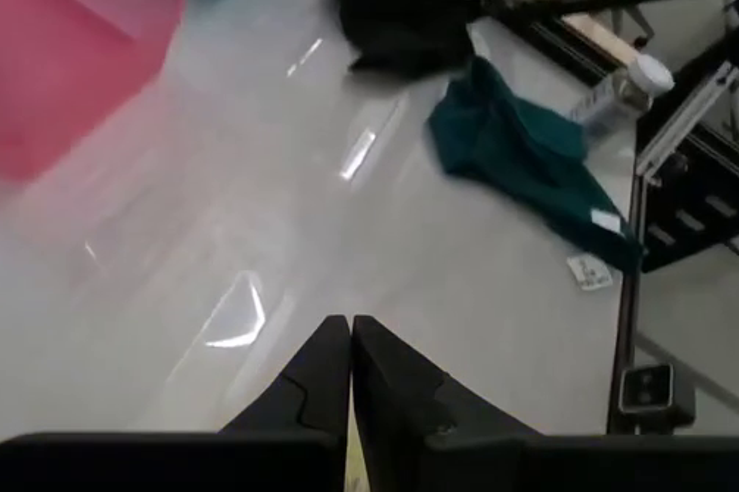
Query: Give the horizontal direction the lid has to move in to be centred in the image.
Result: left
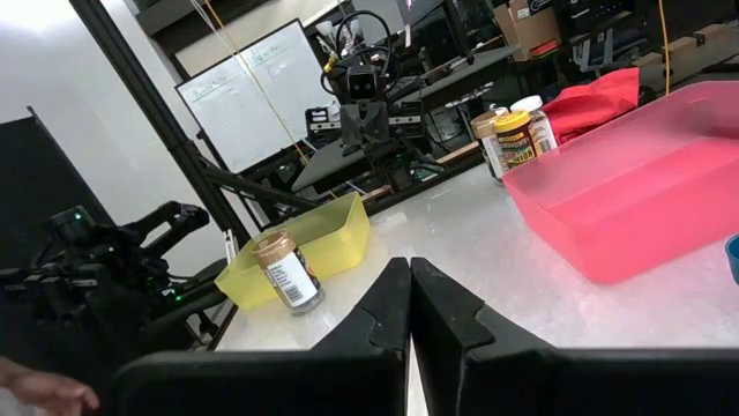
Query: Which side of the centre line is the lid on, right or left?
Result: right
